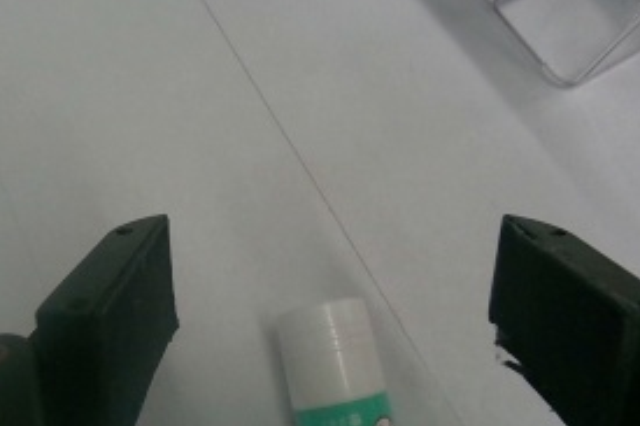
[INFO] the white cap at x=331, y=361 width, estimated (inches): 0.9
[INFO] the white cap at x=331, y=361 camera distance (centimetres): 12.7
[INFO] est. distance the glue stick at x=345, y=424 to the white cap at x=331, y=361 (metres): 0.015
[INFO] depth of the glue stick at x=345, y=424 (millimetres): 123
